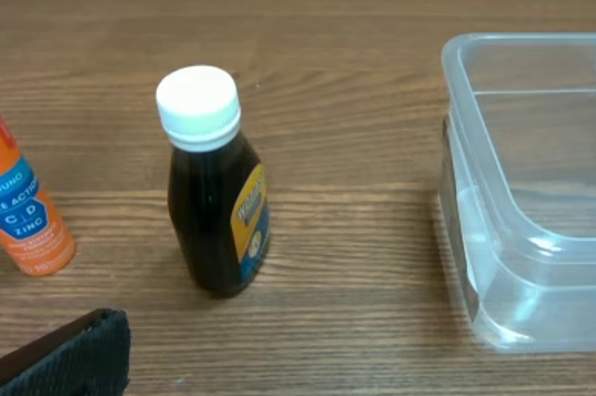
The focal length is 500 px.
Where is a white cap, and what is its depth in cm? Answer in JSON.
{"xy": [198, 105], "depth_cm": 18.0}
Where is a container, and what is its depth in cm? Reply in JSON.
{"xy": [559, 255], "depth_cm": 16.5}
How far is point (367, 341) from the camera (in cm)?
23.6
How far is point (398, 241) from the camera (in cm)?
27.8
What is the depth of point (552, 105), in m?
0.28
